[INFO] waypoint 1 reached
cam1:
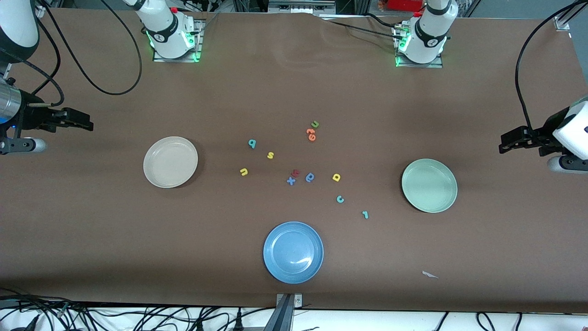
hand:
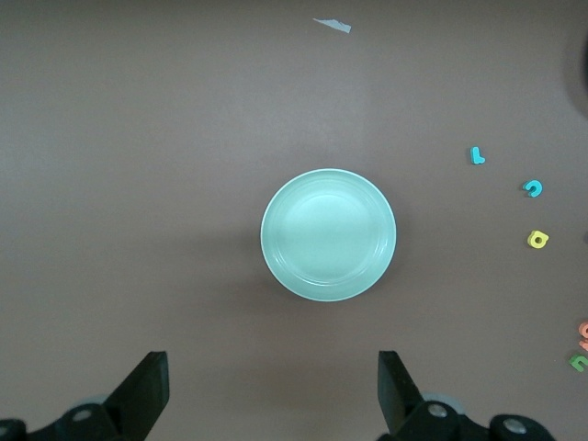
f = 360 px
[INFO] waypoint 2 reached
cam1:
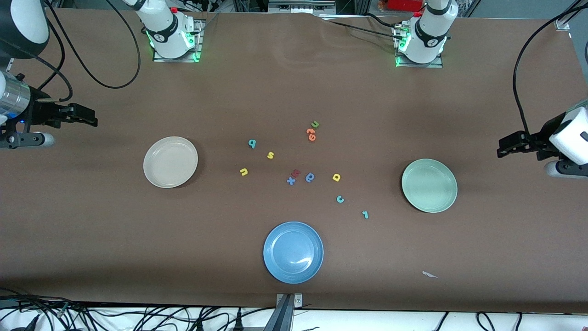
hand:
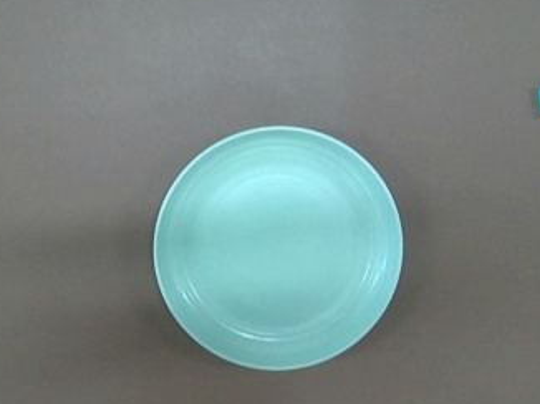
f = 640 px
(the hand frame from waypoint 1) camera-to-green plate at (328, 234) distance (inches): 21.3
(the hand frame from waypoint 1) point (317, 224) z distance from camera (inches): 21.2
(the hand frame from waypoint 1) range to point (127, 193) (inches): 21.2
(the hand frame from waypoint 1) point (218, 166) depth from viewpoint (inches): 20.9
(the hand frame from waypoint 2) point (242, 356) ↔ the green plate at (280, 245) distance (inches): 3.8
